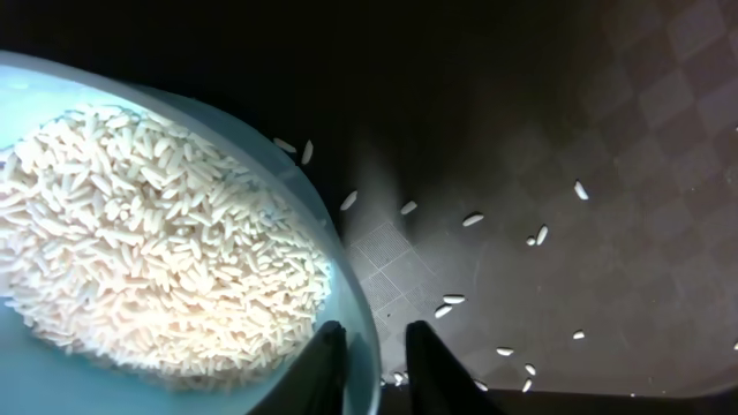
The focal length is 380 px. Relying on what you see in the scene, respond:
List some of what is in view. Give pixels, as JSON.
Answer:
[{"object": "pale blue-white bowl", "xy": [343, 283]}]

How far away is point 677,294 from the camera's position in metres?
0.128

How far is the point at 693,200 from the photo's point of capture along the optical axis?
0.370 ft

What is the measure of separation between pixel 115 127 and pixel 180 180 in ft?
0.063

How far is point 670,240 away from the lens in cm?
11.9

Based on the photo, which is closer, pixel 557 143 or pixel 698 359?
pixel 557 143

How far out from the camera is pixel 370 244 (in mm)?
115

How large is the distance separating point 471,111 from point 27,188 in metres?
0.116

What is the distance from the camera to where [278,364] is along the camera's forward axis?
0.376 ft

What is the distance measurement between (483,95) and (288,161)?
0.179ft

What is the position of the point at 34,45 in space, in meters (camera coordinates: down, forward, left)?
(-0.039, 0.089, 0.081)

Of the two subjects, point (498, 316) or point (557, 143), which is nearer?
point (557, 143)

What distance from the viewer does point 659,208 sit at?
0.373 ft

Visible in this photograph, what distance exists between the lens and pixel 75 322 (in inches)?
4.24

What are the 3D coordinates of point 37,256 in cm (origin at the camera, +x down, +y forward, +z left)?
(1.3, 9.9, 9.0)

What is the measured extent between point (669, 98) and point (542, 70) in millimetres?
37

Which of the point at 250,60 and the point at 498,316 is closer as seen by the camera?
the point at 250,60

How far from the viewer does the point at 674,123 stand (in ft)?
0.339
